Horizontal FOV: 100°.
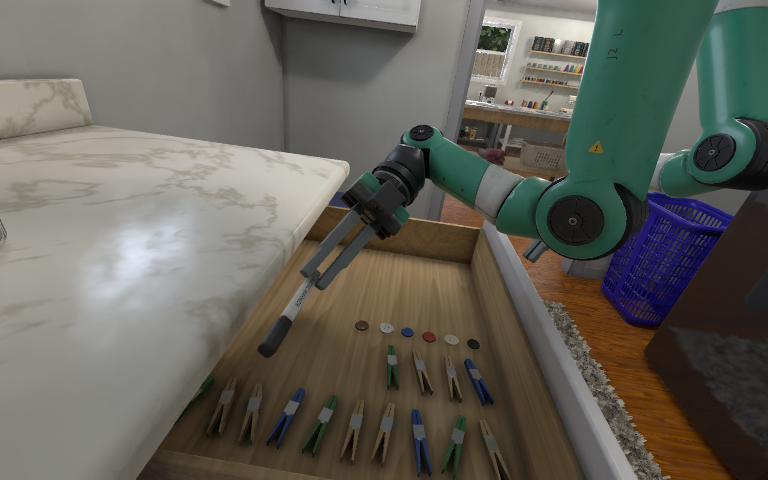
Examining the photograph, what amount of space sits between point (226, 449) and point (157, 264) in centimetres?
21.6

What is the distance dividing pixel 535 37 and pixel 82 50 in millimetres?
6200

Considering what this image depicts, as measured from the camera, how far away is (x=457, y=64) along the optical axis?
1763mm

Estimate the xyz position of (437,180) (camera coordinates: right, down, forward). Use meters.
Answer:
(0.073, -0.081, 0.445)

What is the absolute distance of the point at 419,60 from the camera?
5.814 ft

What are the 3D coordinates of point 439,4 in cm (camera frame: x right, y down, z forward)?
(28.1, -119.4, 165.1)

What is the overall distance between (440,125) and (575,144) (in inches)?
67.63

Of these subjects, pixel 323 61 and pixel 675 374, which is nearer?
pixel 675 374

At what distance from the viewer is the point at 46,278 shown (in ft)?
0.968

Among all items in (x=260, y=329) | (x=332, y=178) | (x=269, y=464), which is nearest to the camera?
(x=269, y=464)

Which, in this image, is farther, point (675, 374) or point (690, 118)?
point (690, 118)

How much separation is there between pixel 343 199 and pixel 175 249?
0.199 metres

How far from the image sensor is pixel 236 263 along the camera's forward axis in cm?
35.0

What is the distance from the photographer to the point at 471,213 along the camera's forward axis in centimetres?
310.2

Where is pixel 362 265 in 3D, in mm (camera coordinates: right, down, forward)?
(-48, 57, 724)

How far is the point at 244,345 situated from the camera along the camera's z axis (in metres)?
0.490

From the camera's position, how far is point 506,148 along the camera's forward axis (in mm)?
6193

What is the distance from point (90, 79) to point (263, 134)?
0.983 m

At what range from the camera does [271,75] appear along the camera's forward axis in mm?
1734

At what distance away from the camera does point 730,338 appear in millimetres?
1205

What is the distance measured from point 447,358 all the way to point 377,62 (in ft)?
5.724

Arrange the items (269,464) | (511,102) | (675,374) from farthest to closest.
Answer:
(511,102), (675,374), (269,464)

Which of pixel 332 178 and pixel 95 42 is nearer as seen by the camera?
pixel 332 178
